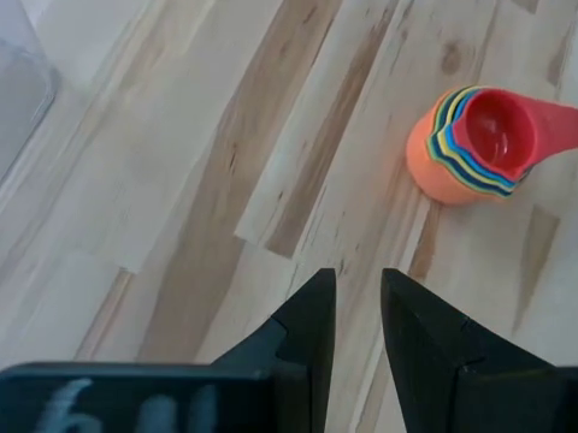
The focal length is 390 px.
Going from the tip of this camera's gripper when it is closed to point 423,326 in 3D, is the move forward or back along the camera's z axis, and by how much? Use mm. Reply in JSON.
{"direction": "back", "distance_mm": 38}

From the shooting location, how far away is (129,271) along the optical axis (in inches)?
10.26

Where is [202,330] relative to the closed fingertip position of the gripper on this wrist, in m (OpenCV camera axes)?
(-0.077, 0.055, 0.154)

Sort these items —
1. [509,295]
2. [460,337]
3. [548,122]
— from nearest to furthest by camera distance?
1. [460,337]
2. [548,122]
3. [509,295]

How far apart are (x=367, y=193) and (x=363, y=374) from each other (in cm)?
13.5

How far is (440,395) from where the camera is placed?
0.064m

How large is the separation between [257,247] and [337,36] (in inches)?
7.36

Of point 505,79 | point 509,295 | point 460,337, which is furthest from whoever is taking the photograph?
point 505,79

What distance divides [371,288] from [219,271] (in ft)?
0.363

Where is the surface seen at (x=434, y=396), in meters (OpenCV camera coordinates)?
(0.026, 0.032, 0.066)

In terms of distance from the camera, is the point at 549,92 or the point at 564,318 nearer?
the point at 564,318

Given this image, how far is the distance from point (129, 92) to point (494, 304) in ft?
1.050

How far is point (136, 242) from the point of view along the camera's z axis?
26.5cm

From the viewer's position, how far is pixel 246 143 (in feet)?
0.952

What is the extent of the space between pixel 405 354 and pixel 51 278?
0.240m

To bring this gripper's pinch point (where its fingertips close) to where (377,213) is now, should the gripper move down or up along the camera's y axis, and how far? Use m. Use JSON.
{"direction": "up", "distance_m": 0.022}

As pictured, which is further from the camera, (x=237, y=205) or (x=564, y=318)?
(x=564, y=318)

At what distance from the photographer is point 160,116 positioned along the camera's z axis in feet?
0.927

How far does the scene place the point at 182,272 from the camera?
0.266 meters

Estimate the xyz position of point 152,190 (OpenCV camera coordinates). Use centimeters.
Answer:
(-9.1, -1.7, 27.2)

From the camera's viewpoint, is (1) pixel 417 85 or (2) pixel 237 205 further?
(1) pixel 417 85

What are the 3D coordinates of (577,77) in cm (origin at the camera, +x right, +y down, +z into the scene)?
(28.9, -14.0, 36.3)

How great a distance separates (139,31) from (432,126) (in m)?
0.220

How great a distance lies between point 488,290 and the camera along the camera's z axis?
0.997 ft

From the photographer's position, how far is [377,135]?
0.311m

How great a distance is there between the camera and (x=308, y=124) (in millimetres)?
302

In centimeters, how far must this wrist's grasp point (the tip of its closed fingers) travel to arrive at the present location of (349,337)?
18.3
